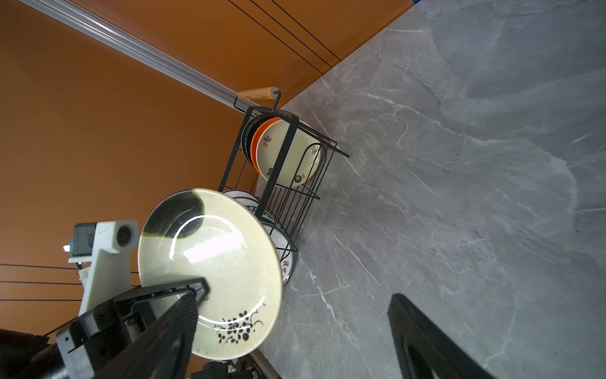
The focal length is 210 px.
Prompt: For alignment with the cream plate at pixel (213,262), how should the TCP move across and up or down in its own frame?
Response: 78 millimeters left / 70 millimeters down

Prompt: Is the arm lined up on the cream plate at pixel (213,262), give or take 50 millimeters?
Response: no

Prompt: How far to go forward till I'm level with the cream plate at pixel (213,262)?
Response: around 91 millimeters

